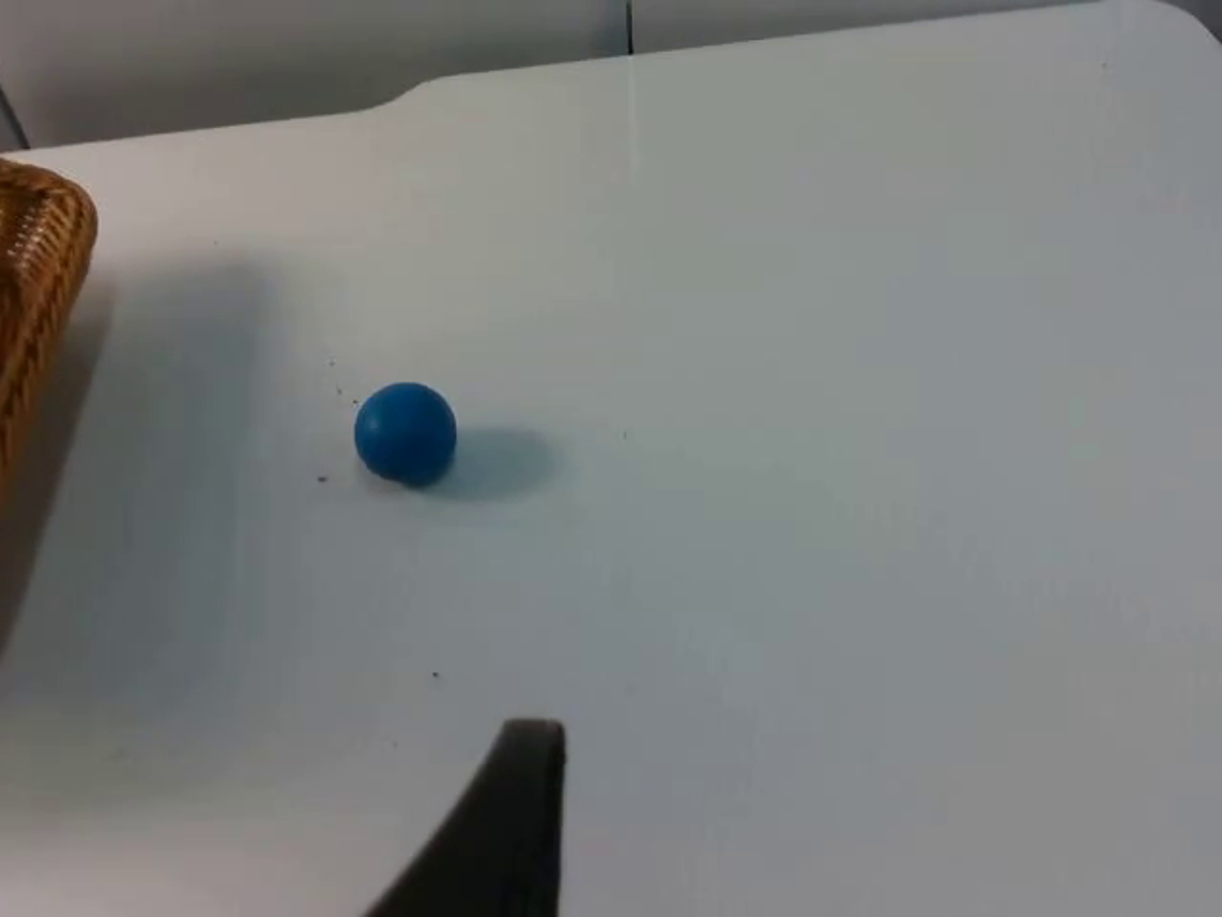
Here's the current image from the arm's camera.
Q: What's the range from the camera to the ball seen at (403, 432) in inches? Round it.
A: The camera is 18 inches from the ball seen at (403, 432).
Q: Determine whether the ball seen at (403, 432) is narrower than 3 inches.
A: Yep
